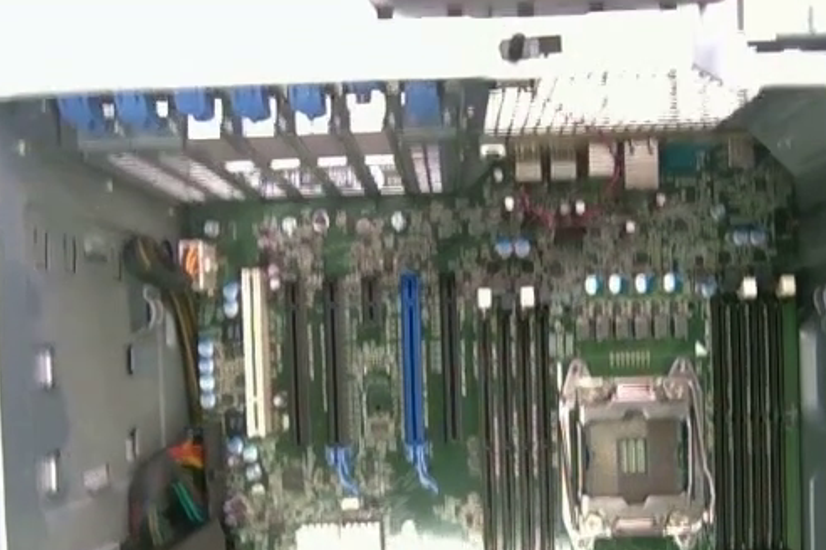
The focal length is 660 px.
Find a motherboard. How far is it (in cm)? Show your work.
Position in the image: (528, 374)
Endpoints: (220, 432), (795, 412)
Apparent size = sqrt((795 - 220)^2 + (432 - 412)^2) = 575 px
Real size: about 30.9 cm
Distance = focal length * real size / apparent size = 660 * 30.9 / 575 = 35.5 cm
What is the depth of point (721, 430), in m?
0.353
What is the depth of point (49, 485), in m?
0.236
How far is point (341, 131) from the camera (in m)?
0.250
